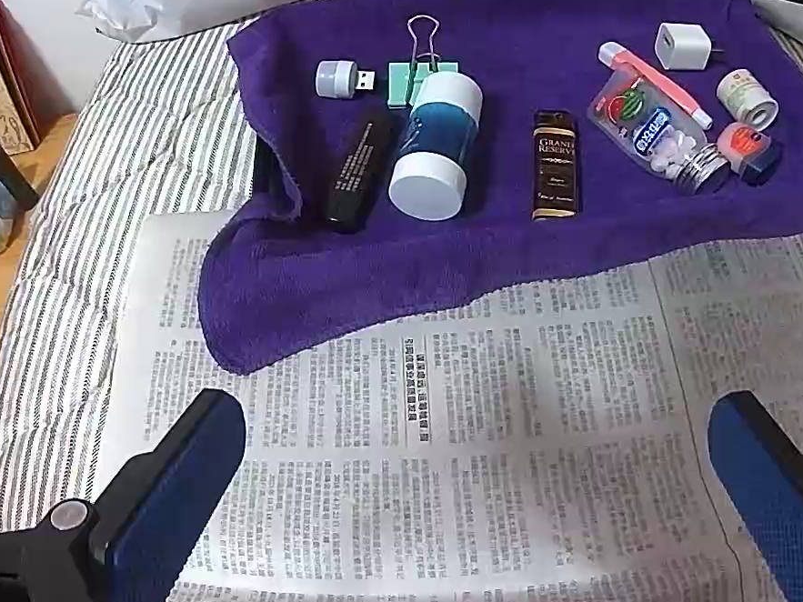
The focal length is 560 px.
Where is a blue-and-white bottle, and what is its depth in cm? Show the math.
Location: (436, 146)
Edge pixels: (403, 133), (471, 151)
Size in pixels = √((471 - 403)² + (151 - 133)²) = 70 px
Actual size ≈ 3.4 cm
Distance from the camera = focal length · actual size / size in pixels = 560 · 3.4 / 70 = 27.2 cm
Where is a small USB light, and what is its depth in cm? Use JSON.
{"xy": [341, 78], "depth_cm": 30.8}
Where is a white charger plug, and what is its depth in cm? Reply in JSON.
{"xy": [679, 46], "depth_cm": 32.7}
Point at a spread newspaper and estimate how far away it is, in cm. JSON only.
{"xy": [486, 515], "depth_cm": 19.8}
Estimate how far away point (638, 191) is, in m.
0.29
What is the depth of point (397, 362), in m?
0.24
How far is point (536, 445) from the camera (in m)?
0.22
